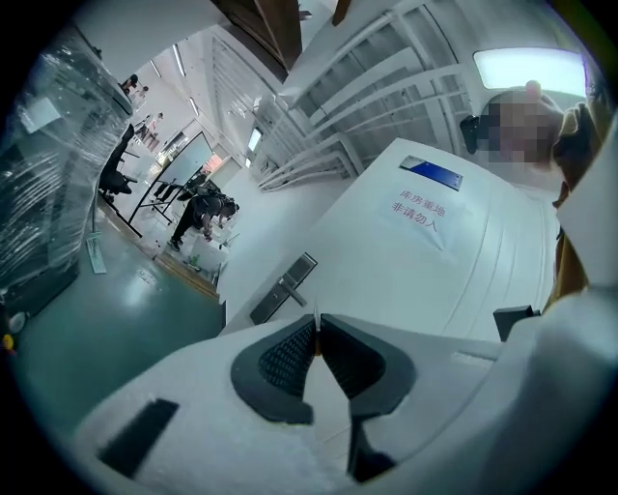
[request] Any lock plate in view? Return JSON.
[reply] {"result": true}
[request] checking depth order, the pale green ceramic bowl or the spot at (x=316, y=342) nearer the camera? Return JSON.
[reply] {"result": null}
